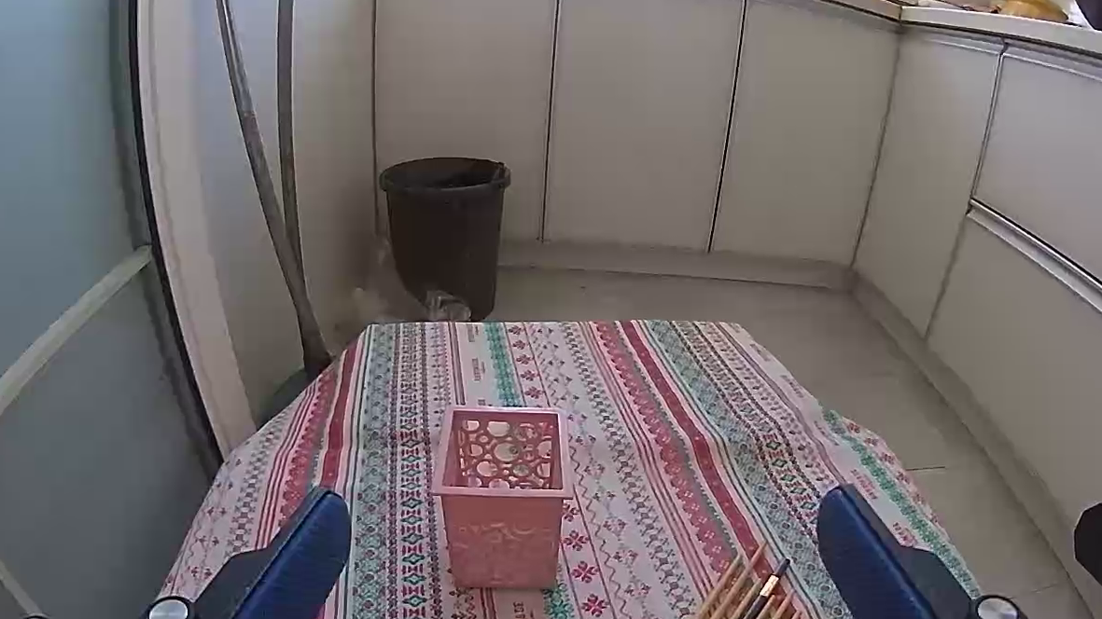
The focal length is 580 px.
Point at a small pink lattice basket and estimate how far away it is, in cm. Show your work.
Location: (485, 491)
Endpoints: (437, 495), (566, 499)
Span in the image = √((566 - 437)² + (499 - 495)²) = 129 px
Physical span ≈ 7.0 cm
Distance from the camera = focal length × physical span / span in the image = 580 × 7.0 / 129 = 31.5 cm
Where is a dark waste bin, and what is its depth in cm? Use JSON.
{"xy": [444, 201], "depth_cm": 98.6}
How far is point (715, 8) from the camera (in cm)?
107.2
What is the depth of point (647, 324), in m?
0.661
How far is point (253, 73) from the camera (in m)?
0.626
